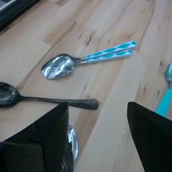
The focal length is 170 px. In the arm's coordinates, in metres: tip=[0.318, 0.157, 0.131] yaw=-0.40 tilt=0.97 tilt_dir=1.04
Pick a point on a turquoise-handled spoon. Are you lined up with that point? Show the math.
Turquoise-handled spoon: at (86, 61)
Going straight down, the gripper lands at: (72, 151)
Offset right in the picture ≈ 0.020 m
Offset up in the picture ≈ 0.154 m
Picture right, in the arm's axes = (cos(yaw), sin(yaw)) = (cos(-0.40), sin(-0.40)) = (0.921, -0.389)
Picture up, in the arm's axes = (-sin(yaw), cos(yaw)) = (0.389, 0.921)
Move = offset right · picture right + offset up · picture up = 0.020 · (0.921, -0.389) + 0.154 · (0.389, 0.921) = (0.078, 0.134) m
Target = tip + move = (0.318, 0.157) + (0.078, 0.134) = (0.396, 0.291) m
Distance to move = √(0.078² + 0.134²) = 0.155 m
Lined up (within 0.02 m)? 0.155 ≥ 0.02, so no
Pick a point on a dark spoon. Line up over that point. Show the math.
Dark spoon: at (0, 95)
Going straight down, the gripper lands at: (72, 151)
Offset right in the picture ≈ -0.102 m
Offset up in the picture ≈ 0.063 m
Picture right, in the arm's axes = (cos(yaw), sin(yaw)) = (cos(-0.40), sin(-0.40)) = (0.921, -0.389)
Picture up, in the arm's axes = (-sin(yaw), cos(yaw)) = (0.389, 0.921)
Move = offset right · picture right + offset up · picture up = -0.102 · (0.921, -0.389) + 0.063 · (0.389, 0.921) = (-0.069, 0.098) m
Target = tip + move = (0.318, 0.157) + (-0.069, 0.098) = (0.249, 0.255) m
Distance to move = √((-0.069)² + 0.098²) = 0.120 m
Lined up already (within 0.02 m)? 0.120 ≥ 0.02, so no
